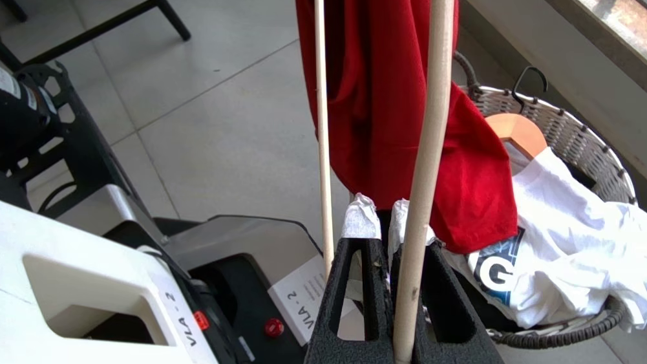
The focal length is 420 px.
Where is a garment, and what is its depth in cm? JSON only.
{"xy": [583, 255], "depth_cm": 48.8}
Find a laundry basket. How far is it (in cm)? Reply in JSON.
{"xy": [574, 141], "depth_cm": 57.6}
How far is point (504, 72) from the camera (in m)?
1.00
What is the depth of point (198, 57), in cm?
111.6
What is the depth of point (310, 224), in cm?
92.6
